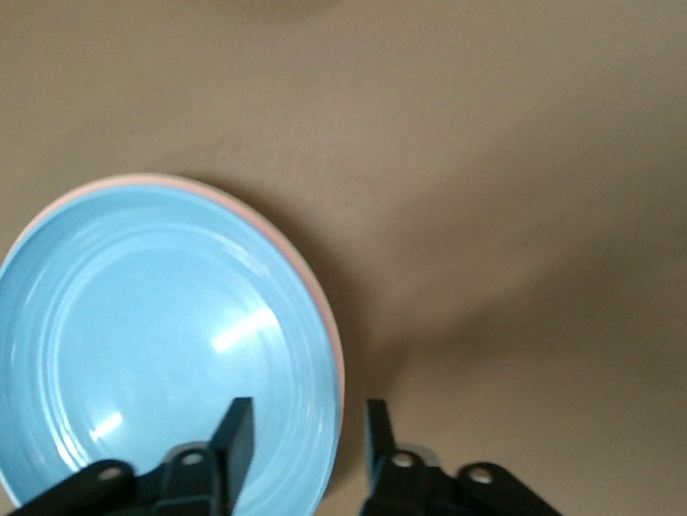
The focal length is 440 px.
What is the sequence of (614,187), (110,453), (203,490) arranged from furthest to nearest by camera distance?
1. (110,453)
2. (614,187)
3. (203,490)

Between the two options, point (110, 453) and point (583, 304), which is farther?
point (110, 453)

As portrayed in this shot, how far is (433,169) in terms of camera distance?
21.9cm

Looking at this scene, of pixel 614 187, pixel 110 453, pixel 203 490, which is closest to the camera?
pixel 203 490

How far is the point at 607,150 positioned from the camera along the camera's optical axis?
20.5cm

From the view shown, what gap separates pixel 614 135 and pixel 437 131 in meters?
0.080

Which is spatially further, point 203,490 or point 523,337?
point 523,337

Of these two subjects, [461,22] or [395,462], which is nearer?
[395,462]

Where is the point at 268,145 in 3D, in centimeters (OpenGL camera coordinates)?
(-3.9, 5.9, -23.2)

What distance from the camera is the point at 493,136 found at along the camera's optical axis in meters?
0.213

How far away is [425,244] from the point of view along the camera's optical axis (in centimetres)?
22.4

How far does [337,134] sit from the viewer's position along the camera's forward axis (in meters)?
0.225

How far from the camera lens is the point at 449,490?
110 millimetres

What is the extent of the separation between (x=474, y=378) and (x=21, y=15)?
0.318 metres

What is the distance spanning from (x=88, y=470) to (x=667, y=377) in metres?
0.245

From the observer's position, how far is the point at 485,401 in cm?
22.9

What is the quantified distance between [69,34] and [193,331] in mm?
178

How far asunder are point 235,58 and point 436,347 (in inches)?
7.19

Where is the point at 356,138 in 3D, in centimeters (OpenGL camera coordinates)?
(0.7, 6.0, -22.3)

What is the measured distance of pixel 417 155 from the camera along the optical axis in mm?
220

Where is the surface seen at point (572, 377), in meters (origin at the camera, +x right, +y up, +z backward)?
(0.115, -0.060, -0.220)

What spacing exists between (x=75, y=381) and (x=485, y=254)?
243 millimetres

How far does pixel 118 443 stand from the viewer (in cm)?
25.7
